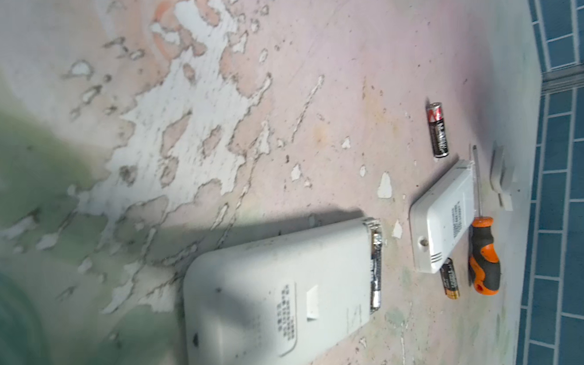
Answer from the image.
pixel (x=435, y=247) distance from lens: 251 millimeters
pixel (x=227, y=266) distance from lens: 96 millimeters
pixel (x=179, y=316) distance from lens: 97 millimeters
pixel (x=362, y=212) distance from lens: 199 millimeters
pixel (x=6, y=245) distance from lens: 60 millimeters
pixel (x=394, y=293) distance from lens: 233 millimeters
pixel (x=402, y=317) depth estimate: 243 millimeters
